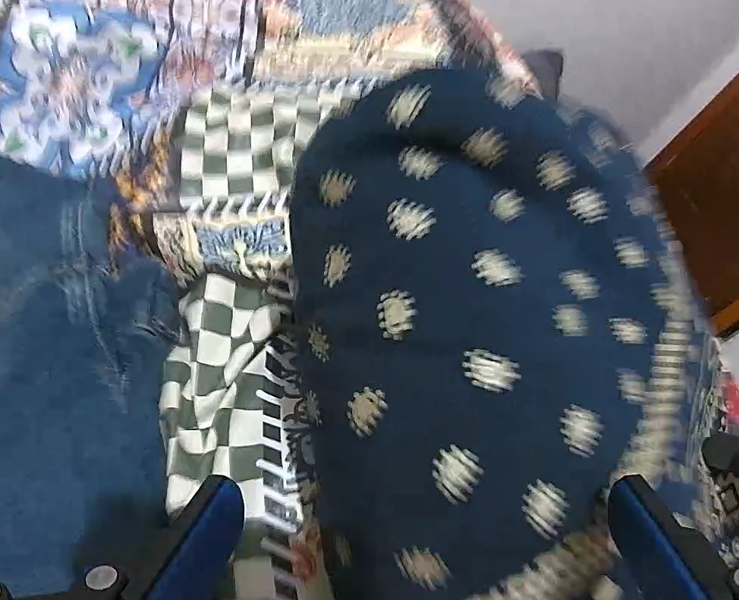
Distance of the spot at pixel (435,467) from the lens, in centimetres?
Approximately 10.7 centimetres.

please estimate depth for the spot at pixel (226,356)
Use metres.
Approximately 0.177 metres.

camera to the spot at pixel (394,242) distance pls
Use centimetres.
Approximately 13.1 centimetres.

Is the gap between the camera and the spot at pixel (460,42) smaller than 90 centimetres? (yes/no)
Yes.

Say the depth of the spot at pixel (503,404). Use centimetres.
Approximately 11.0 centimetres.

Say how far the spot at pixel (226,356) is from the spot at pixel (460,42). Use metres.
Approximately 0.359 metres.

